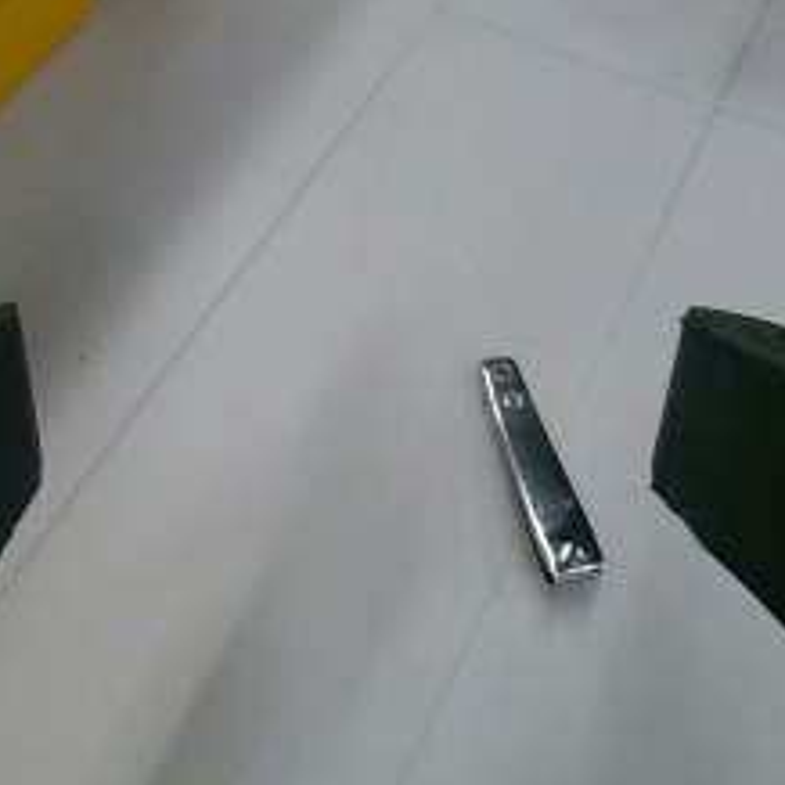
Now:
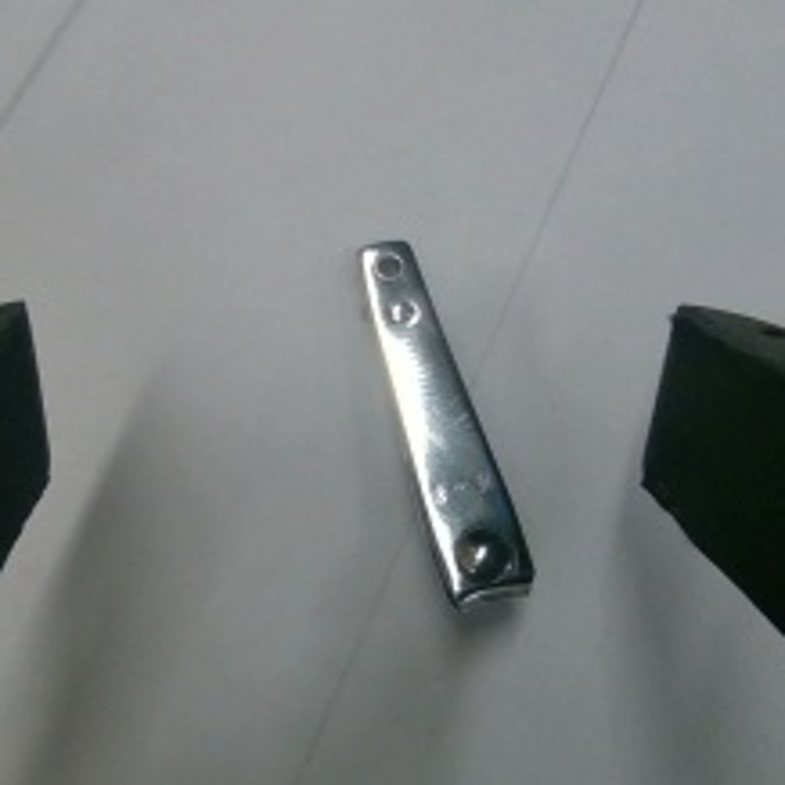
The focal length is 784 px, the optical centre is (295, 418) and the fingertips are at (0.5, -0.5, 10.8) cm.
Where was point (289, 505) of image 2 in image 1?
[433, 518]
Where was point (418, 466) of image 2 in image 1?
[523, 494]
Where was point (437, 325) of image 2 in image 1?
[533, 410]
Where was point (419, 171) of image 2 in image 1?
[520, 316]
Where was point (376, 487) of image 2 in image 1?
[493, 512]
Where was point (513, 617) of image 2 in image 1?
[590, 597]
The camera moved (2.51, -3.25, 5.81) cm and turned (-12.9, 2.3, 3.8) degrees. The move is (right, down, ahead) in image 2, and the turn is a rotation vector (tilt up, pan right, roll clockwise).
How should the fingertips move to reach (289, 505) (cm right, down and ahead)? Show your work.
Match in image 1: (433, 518)
Lens distortion: small
Corrected for the turn = (433, 518) rotated by (12.9, -2.3, -3.8) degrees = (401, 332)
Disparity in y = 332 - 505 = -173 px
Pixels from centre = 332 - 418 = -86 px
Depth = (focal length * move down - pixels from centre * move ahead) / disparity = (784 * (-3.25) - (-86) * 5.81) / (-173) = (-2548 - (-499.66)) / (-173) = -2048.34 / (-173) = 11.8 cm
Right of the camera = (x - centre x) * depth / focal length = (289 - 295) * 11.8 / 784 = -0.1 cm
Down from the camera = (y - centre y) * depth / focal length = (505 - 418) * 11.8 / 784 = 1.3 cm
From the fingertips = (right, down, depth) - fingertips = (-0.1, 1.3, 11.8) - (0.5, -0.5, 10.8) = (-0.6, 1.8, 1.0) cm
Between the fingers? no
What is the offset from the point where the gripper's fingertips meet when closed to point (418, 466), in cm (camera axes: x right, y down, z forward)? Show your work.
Match in image 1: (523, 494)
Lens distortion: small
Corrected for the turn = (523, 494) rotated by (12.9, -2.3, -3.8) degrees = (489, 303)
Disparity in y = 303 - 466 = -163 px
Pixels from centre = 303 - 418 = -115 px
Depth = (focal length * move down - pixels from centre * move ahead) / disparity = (784 * (-3.25) - (-115) * 5.81) / (-163) = (-2548 - (-668.15)) / (-163) = -1879.85 / (-163) = 11.5 cm
Right of the camera = (x - centre x) * depth / focal length = (418 - 295) * 11.5 / 784 = 1.8 cm
Down from the camera = (y - centre y) * depth / focal length = (466 - 418) * 11.5 / 784 = 0.7 cm
From the fingertips = (right, down, depth) - fingertips = (1.8, 0.7, 11.5) - (0.5, -0.5, 10.8) = (1.3, 1.2, 0.7) cm
Between the fingers? maybe
